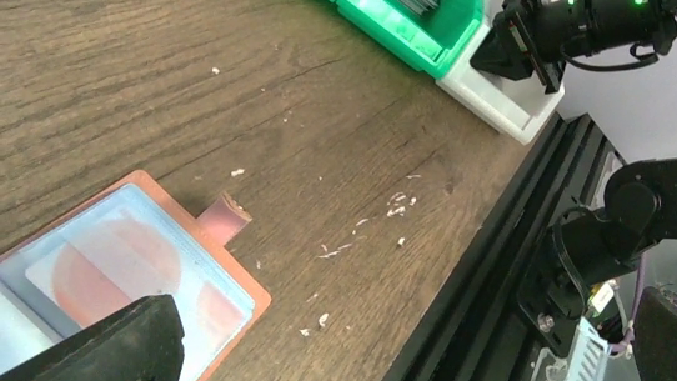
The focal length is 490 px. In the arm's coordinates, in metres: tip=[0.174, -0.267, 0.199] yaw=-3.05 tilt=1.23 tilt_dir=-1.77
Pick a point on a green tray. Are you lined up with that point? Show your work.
Green tray: pixel (431, 40)
Spot straight below the gripper: below the image
Error right in the image ≈ 0.141 m
Error up in the image ≈ 0.328 m
Image right, in the arm's axes = (cos(yaw), sin(yaw)) = (cos(-3.05), sin(-3.05)) = (-0.996, -0.091)
Image up, in the arm's axes = (-sin(yaw), cos(yaw)) = (0.091, -0.996)
Move = error right × image right + error up × image up = 0.141 × (-0.996, -0.091) + 0.328 × (0.091, -0.996) = (-0.111, -0.340) m
New position = tip + move = (0.174, -0.267) + (-0.111, -0.340) = (0.063, -0.607) m
Length of the move = √((-0.111)² + (-0.340)²) = 0.358 m
Lined up (within 0.02 m)? 0.358 ≥ 0.02, so no
